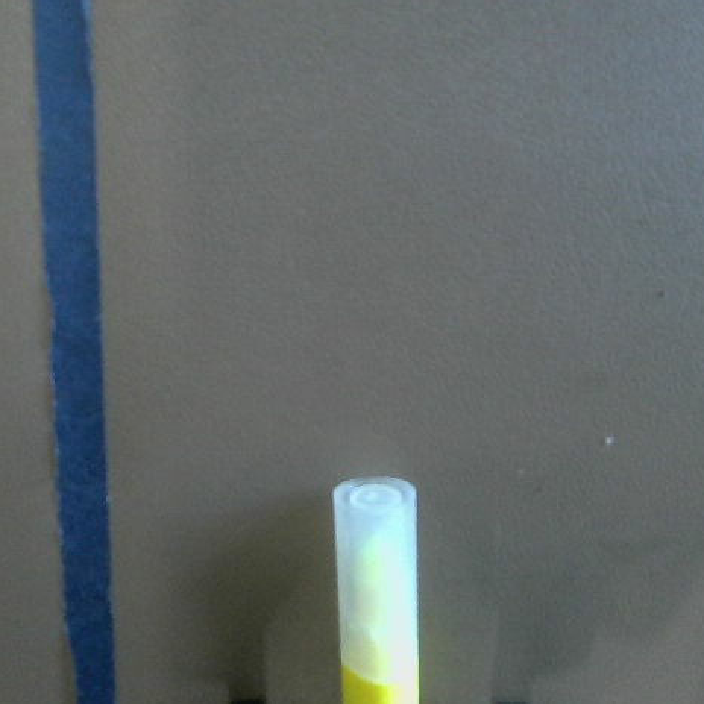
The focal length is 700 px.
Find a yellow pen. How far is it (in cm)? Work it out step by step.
Location: (375, 604)
Edge pixels: (339, 602), (418, 601)
Span in the image = sqrt((418 - 339)**2 + (602 - 601)**2) = 79 px
True span ~ 1.6 cm
Depth = focal length * true span / span in the image = 700 * 1.6 / 79 = 14.2 cm
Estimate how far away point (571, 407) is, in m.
0.136
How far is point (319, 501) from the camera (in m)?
0.140
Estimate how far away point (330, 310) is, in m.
0.131
